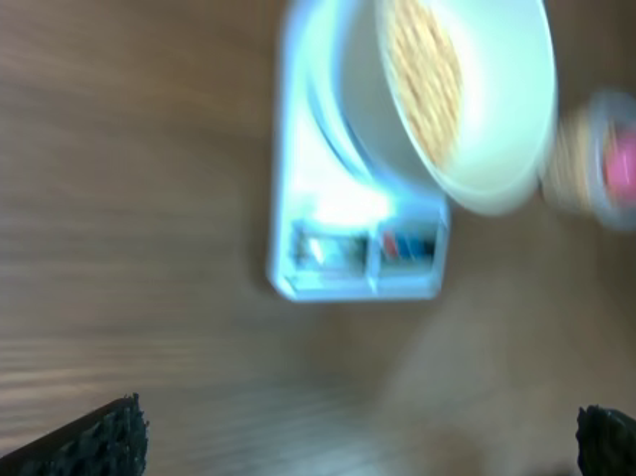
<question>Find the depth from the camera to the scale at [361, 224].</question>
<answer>13 in</answer>
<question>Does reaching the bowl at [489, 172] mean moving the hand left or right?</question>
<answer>Right</answer>
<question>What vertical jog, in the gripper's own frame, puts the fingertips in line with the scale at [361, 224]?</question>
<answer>Down: 2 in</answer>
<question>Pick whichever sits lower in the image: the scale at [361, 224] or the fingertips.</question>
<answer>The fingertips</answer>
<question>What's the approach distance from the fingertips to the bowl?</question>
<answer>10 in</answer>
